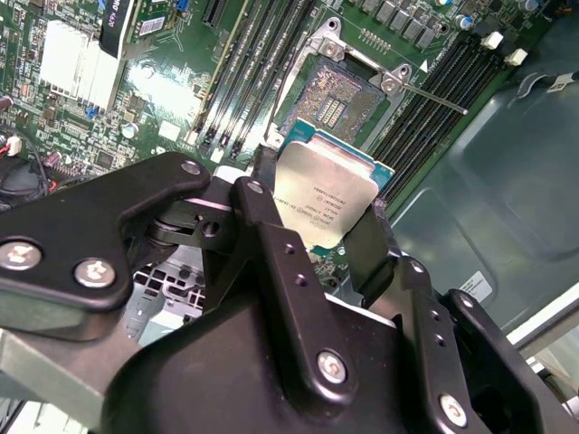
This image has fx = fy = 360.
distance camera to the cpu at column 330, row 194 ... 14.5 cm.
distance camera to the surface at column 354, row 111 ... 24.8 cm.
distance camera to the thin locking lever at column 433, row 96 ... 24.3 cm.
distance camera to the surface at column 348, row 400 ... 5.8 cm.
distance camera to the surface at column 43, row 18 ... 21.9 cm.
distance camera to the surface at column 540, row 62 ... 21.8 cm.
